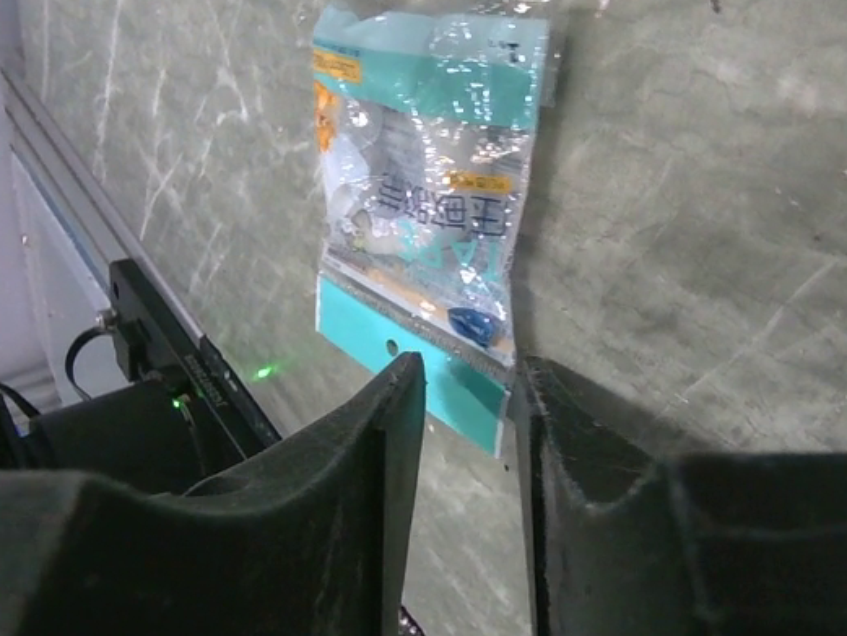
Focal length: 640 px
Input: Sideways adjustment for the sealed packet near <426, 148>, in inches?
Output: left by 0.5
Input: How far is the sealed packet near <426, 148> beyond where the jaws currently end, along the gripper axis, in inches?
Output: 1.2
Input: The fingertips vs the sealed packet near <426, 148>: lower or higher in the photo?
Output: lower
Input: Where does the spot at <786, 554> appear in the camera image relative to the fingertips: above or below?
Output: below
